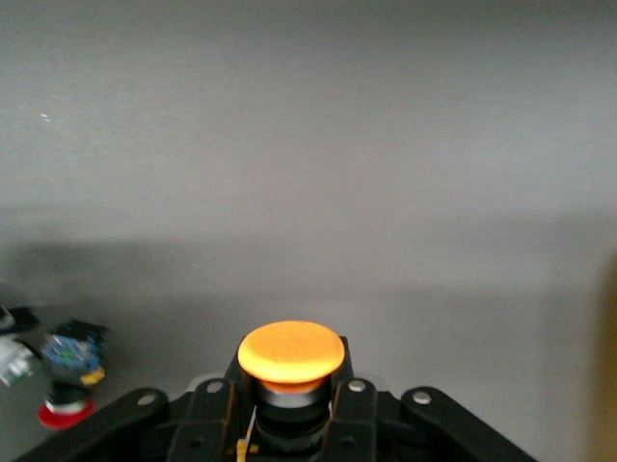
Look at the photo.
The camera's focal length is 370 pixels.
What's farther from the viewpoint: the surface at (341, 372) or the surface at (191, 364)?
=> the surface at (191, 364)
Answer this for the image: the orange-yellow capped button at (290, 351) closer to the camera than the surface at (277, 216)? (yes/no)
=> yes
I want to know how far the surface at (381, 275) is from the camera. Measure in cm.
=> 29.7 cm
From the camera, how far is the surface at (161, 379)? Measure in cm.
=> 32.3 cm
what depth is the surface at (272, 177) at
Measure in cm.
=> 28.7 cm
